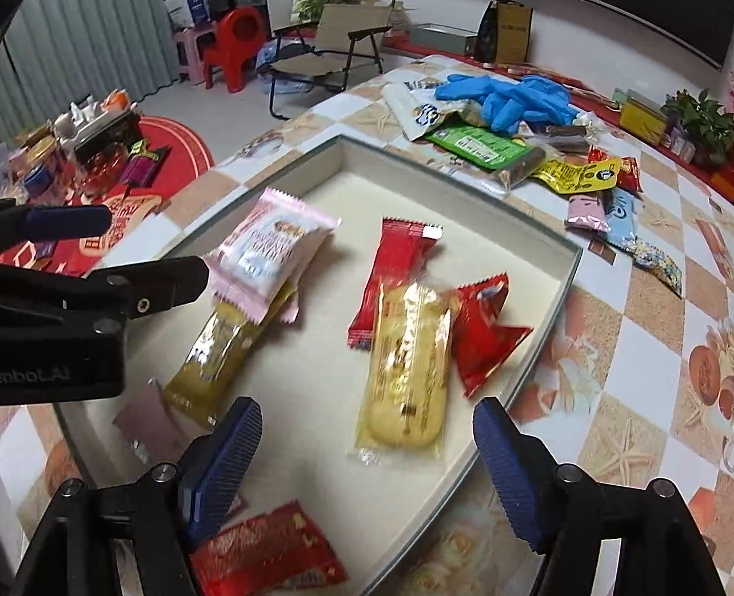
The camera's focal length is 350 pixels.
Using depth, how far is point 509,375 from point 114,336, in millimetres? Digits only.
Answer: 181
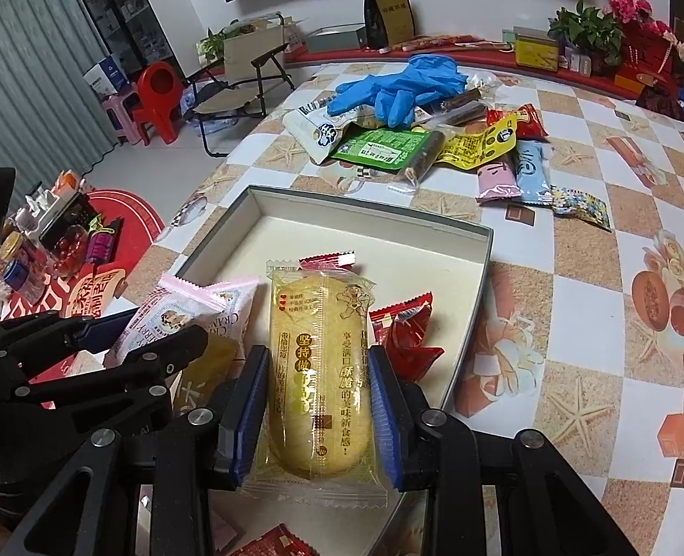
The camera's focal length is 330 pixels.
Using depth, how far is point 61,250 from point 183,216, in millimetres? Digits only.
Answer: 495
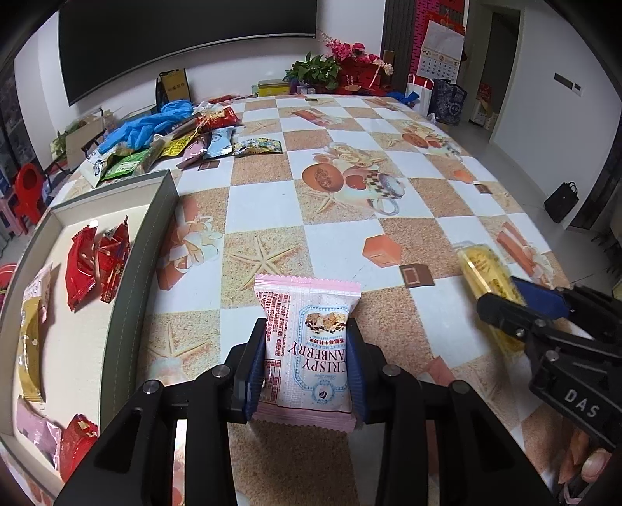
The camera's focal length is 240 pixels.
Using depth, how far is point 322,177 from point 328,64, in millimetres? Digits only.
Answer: 1260
